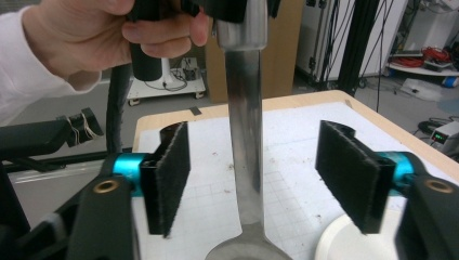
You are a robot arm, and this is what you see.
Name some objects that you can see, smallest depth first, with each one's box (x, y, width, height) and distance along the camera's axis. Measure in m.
- white plate: [315, 210, 87, 50]; 0.282 m
- cardboard box: [206, 0, 98, 103]; 1.890 m
- white wheeled cart: [128, 57, 78, 49]; 2.232 m
- red cable: [422, 47, 28, 16]; 2.279 m
- red cable: [392, 57, 31, 10]; 2.375 m

